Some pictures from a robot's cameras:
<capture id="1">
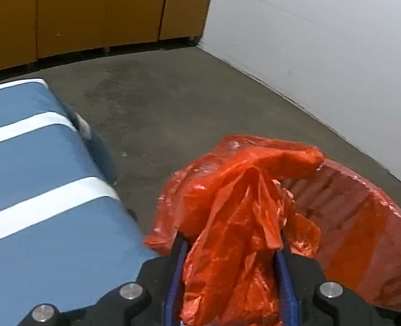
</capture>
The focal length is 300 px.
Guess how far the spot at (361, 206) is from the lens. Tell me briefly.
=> 0.35m or so.
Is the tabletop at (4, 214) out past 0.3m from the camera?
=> Nope.
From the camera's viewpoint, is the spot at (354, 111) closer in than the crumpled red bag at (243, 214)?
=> Nope.
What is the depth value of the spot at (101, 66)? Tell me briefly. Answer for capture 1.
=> Close to 1.62m.
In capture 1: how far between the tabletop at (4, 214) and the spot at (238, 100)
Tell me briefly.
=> Roughly 1.46m.
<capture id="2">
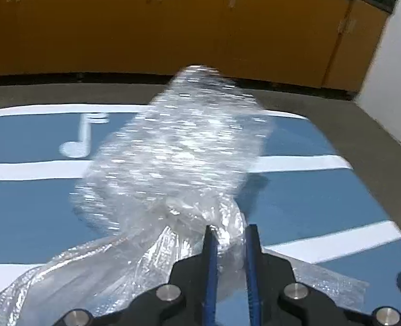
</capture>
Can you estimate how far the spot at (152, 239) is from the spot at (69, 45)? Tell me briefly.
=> approx 1.57m
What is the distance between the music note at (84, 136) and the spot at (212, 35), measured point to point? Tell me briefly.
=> That's roughly 1.37m.
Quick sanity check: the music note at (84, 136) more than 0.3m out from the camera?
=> Yep.
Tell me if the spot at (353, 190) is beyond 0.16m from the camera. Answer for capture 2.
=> Yep.
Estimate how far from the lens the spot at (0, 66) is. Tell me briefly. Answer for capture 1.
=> About 1.29m.
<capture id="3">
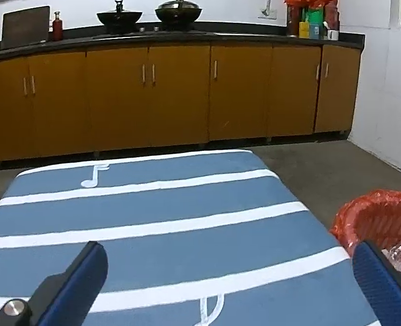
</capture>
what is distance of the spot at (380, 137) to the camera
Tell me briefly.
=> About 1.87m from the camera.
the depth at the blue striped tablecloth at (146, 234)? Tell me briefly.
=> I'd say 0.42m.
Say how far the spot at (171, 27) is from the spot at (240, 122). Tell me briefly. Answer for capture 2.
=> Looks like 1.38m.
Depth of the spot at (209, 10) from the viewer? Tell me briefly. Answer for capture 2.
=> The depth is 1.45m.
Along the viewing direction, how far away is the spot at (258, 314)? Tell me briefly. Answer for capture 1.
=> Roughly 0.10m from the viewpoint.
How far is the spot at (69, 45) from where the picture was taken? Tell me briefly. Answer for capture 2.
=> It's roughly 1.40m from the lens.
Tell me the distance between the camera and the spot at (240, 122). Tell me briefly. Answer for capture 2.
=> It's 0.28m away.
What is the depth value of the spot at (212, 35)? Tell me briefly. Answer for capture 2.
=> The camera is 1.54m from the spot at (212, 35).
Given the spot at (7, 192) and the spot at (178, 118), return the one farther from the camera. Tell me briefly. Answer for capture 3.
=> The spot at (178, 118).
